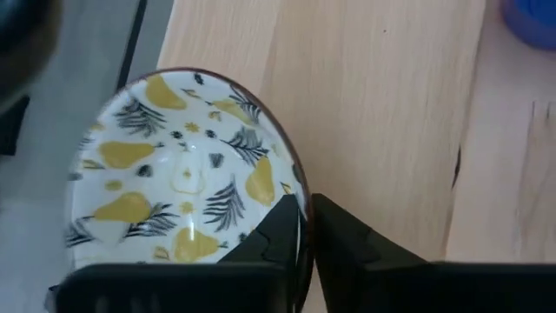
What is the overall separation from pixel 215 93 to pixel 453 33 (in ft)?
0.39

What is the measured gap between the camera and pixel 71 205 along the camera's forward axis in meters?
0.12

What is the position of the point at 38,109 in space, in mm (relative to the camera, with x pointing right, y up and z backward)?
(-1741, 355, -2007)

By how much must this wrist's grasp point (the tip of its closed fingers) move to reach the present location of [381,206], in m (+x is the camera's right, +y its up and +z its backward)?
(0.038, -0.003, -0.024)

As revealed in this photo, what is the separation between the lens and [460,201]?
9.79 inches

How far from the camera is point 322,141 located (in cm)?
15.0

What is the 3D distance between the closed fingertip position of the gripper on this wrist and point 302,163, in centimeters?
4.6

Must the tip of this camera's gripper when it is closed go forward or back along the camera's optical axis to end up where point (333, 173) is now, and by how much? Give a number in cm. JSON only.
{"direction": "forward", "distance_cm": 3.5}

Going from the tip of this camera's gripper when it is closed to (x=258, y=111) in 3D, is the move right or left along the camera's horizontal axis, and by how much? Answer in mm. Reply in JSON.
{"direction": "left", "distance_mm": 18}

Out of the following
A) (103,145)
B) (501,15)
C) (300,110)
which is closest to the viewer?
(103,145)

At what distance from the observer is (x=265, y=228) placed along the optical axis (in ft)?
0.24

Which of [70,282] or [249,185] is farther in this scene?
[249,185]

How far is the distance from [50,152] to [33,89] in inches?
22.87

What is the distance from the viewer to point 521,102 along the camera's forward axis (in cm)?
24.3

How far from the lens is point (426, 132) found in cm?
13.2

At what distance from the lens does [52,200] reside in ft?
5.89

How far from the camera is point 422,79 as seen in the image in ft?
0.45

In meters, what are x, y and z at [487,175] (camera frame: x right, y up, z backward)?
(0.182, -0.014, -0.244)

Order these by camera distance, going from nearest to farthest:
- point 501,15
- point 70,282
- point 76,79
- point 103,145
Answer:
point 70,282 → point 103,145 → point 501,15 → point 76,79

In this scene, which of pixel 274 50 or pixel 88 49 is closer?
pixel 274 50

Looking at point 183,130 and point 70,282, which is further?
point 183,130

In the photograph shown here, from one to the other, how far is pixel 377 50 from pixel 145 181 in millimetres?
134

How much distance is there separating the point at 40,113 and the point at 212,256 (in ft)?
8.33

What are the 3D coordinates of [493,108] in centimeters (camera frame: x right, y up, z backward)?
(19.2, 4.6, -25.0)

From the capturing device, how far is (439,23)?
138 mm

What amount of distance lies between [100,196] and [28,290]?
7.741ft

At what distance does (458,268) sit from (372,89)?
123 millimetres
